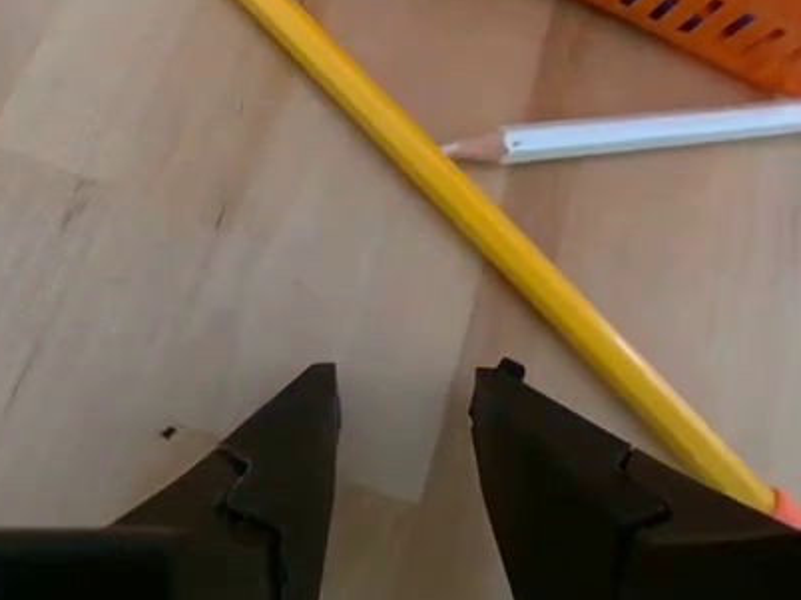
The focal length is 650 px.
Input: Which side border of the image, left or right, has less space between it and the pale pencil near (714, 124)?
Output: Right
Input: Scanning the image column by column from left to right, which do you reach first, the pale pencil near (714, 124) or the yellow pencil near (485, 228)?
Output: The yellow pencil
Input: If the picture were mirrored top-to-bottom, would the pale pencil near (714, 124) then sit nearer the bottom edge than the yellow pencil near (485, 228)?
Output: Yes
